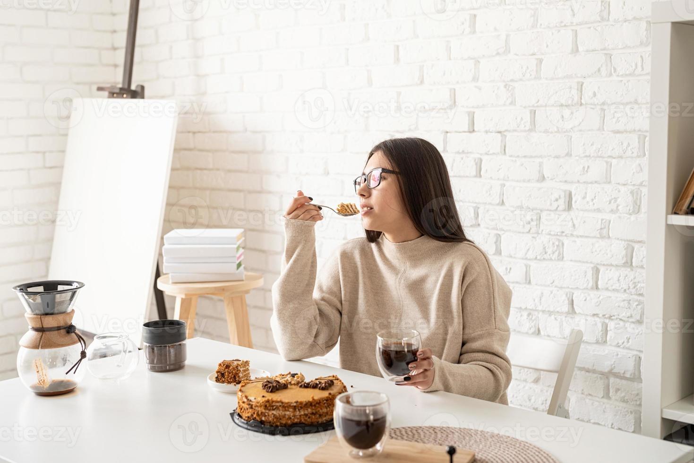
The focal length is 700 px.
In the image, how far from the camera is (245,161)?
131 inches

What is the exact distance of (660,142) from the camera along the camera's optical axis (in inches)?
64.4

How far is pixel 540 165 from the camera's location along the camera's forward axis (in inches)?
91.7

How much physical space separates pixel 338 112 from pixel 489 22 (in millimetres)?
775

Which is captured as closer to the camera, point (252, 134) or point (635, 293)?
point (635, 293)

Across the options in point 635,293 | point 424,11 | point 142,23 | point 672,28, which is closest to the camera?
point 672,28

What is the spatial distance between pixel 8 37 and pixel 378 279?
2502mm

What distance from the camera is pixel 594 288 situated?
2.25 meters

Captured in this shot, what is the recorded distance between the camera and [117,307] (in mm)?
3104

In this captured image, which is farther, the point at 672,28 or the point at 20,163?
the point at 20,163

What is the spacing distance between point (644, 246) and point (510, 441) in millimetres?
1100

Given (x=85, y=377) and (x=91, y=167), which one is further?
(x=91, y=167)

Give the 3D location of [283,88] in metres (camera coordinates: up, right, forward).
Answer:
(0.64, -0.29, 3.13)

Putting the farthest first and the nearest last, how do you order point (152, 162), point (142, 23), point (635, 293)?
point (142, 23) → point (152, 162) → point (635, 293)

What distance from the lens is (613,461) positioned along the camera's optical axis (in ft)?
3.94

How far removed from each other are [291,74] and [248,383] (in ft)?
6.28

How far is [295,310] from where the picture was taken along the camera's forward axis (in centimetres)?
187

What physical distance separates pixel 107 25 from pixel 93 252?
134 centimetres

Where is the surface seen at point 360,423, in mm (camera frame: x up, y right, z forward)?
(-316, 22, 1144)

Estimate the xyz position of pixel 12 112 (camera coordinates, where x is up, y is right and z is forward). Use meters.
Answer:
(0.59, -1.65, 3.44)

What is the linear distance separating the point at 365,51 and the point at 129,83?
1.22m

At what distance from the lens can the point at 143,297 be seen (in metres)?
2.99

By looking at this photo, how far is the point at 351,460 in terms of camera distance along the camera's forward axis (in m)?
1.17
